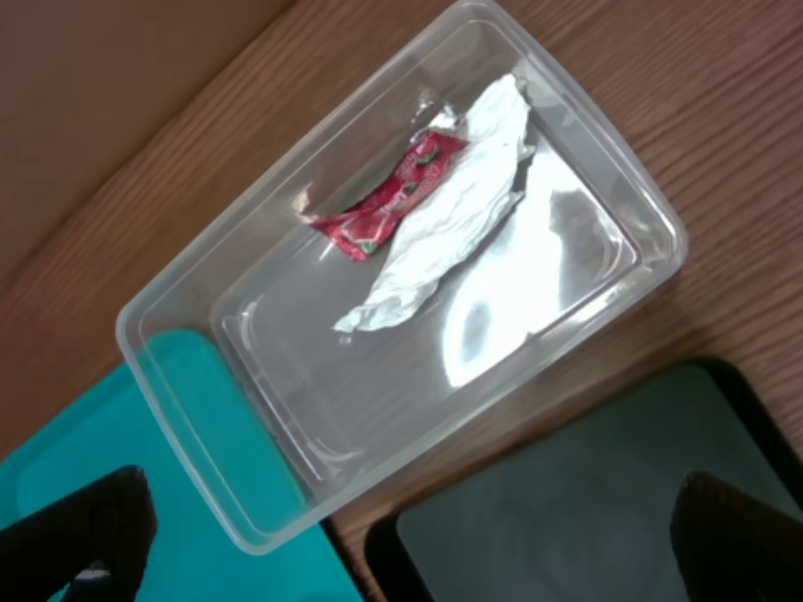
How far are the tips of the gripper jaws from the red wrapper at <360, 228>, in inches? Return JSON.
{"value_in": 12.1}
